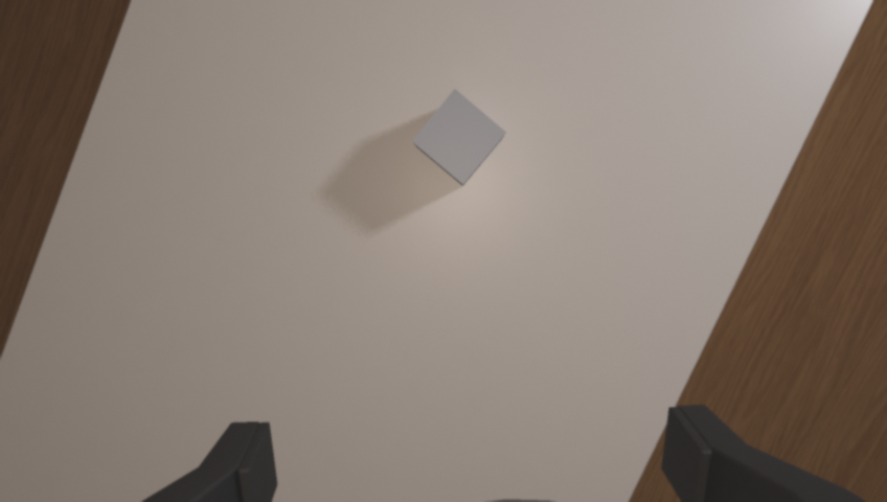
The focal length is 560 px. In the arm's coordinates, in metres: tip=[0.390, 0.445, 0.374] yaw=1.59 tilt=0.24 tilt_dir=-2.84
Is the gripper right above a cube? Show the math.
Cube: pixel (458, 137)
Where the gripper would land: (465, 280)
Offset right in the picture ≈ -0.002 m
Offset up in the picture ≈ 0.109 m
Picture right, in the arm's axes = (cos(yaw), sin(yaw)) = (cos(1.59), sin(1.59)) = (-0.019, 1.000)
Picture up, in the arm's axes = (-sin(yaw), cos(yaw)) = (-1.000, -0.019)
Move = offset right × picture right + offset up × picture up = -0.002 × (-0.019, 1.000) + 0.109 × (-1.000, -0.019) = (-0.109, -0.004) m
Goal = tip + move = (0.390, 0.445) + (-0.109, -0.004) = (0.281, 0.441) m
Distance to move = √((-0.109)² + (-0.004)²) = 0.109 m
Lined up (within 0.02 m)? 0.109 ≥ 0.02, so no
